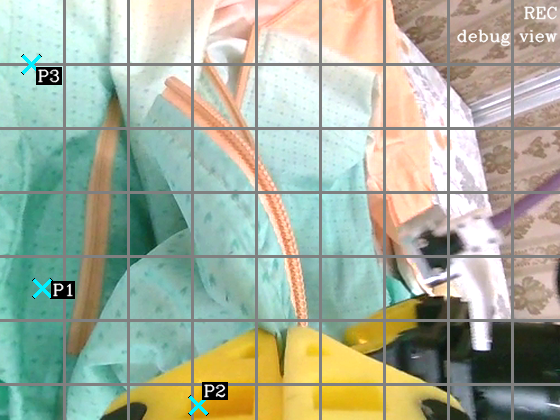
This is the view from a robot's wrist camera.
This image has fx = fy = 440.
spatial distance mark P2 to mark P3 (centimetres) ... 21
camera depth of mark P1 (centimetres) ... 20
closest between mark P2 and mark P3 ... mark P2
